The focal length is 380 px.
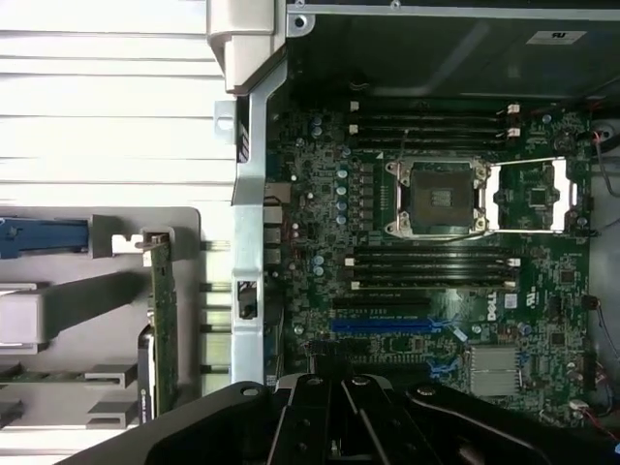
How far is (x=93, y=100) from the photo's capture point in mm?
359

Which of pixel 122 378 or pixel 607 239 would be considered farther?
pixel 607 239

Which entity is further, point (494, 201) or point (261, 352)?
point (494, 201)

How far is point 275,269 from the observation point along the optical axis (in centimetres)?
34.5

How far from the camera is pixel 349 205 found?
348 mm

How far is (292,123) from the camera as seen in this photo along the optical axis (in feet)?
1.134

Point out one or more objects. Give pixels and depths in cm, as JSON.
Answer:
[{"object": "motherboard", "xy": [435, 241], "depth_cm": 35.0}, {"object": "gpu", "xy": [162, 320], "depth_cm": 29.6}]

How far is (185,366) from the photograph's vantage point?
36.2 cm

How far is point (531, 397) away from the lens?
35.6 cm

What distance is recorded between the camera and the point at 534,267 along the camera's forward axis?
35.4cm

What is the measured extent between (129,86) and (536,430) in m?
0.399

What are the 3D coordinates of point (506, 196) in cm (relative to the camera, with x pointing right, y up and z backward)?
(18.3, 3.8, -35.2)

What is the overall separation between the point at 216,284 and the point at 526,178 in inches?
12.14

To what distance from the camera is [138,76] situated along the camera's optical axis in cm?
35.9

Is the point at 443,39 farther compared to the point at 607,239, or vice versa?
the point at 607,239

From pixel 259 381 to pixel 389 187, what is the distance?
218mm

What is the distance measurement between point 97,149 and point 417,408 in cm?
37.2

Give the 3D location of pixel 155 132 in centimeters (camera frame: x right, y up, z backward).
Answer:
(-14.6, 10.0, -36.1)
